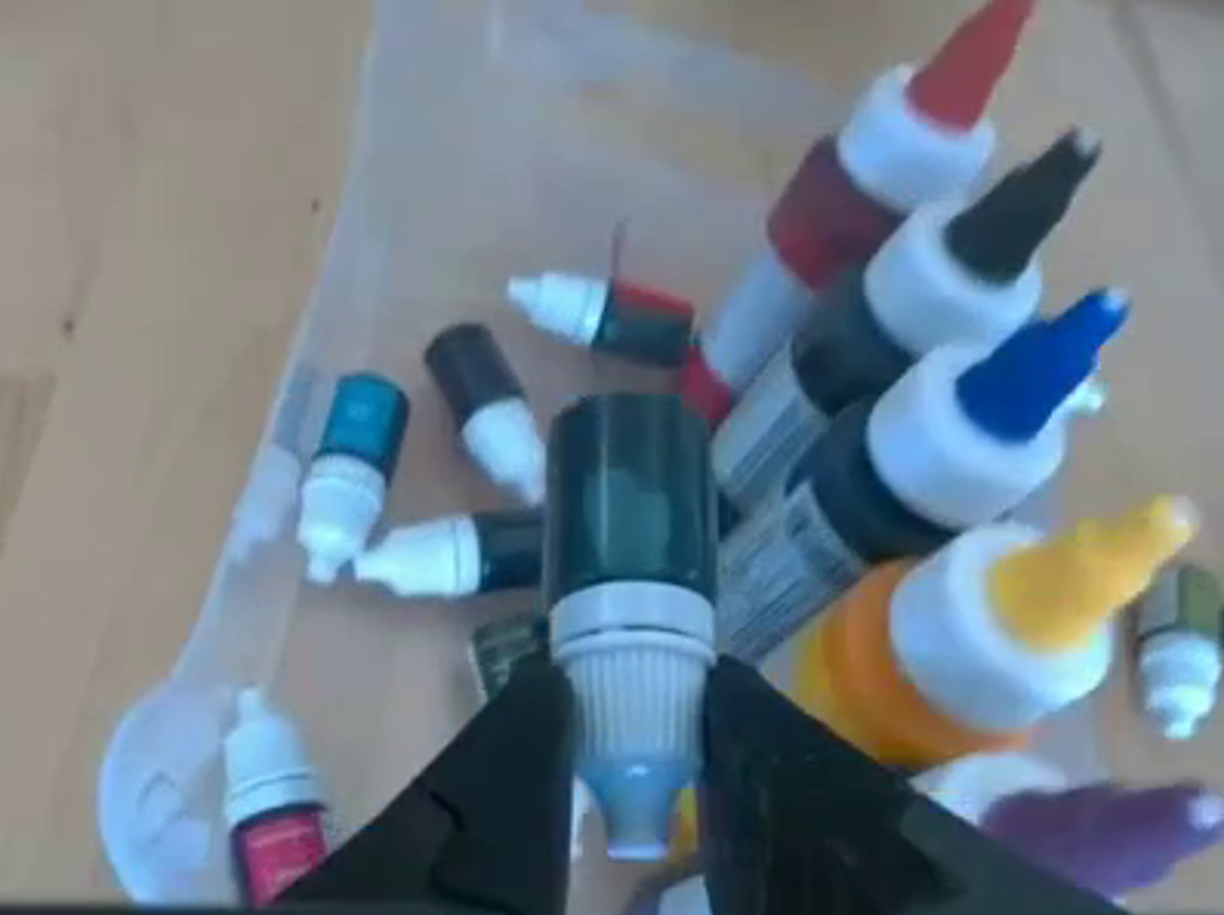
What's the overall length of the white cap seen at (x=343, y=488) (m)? About 0.026 meters, I think.
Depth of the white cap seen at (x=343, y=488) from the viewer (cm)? Estimated at 21.2 centimeters.
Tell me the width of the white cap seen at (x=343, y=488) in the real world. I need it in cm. About 1.5 centimeters across.
